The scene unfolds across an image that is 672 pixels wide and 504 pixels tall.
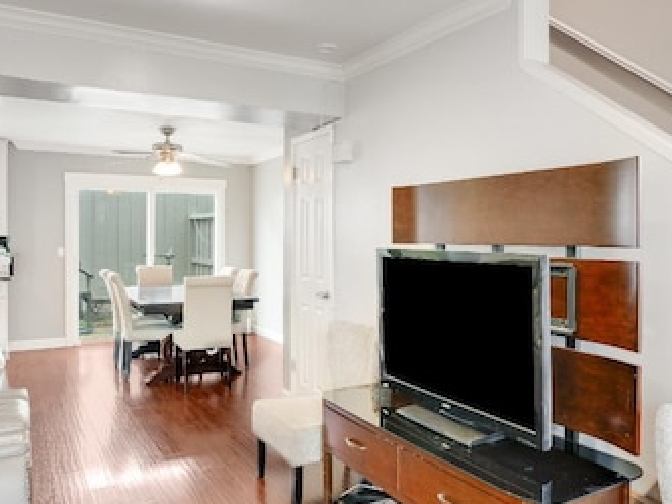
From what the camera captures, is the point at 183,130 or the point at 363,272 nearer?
the point at 363,272

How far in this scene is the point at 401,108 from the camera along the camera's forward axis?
358 centimetres

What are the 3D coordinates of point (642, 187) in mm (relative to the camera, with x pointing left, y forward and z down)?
(-1124, 2113, -238)

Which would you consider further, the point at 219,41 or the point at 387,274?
the point at 219,41

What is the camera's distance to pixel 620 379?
2053 mm

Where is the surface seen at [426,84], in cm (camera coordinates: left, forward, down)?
(-51, 336, -94)

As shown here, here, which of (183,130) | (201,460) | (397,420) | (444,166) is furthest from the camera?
(183,130)

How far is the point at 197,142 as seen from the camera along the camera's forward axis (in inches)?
291

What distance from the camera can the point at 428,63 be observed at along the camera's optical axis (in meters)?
3.34

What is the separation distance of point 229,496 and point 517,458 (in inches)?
70.6

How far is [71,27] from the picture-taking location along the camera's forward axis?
11.3ft

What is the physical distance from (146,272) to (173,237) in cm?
133

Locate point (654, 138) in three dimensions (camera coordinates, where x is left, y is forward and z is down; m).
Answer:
(-1.16, 2.09, -0.41)

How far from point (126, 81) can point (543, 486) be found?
3.04 meters

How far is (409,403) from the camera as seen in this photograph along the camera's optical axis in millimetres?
2867

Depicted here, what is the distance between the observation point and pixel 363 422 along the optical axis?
2690 mm

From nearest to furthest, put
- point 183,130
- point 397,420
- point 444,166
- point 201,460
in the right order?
point 397,420 < point 444,166 < point 201,460 < point 183,130

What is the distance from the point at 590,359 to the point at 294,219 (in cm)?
311

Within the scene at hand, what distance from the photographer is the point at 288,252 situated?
5.02 m

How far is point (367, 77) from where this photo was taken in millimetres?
3951

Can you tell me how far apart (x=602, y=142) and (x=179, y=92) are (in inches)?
97.9

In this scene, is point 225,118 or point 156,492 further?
point 225,118

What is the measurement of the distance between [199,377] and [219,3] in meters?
4.15
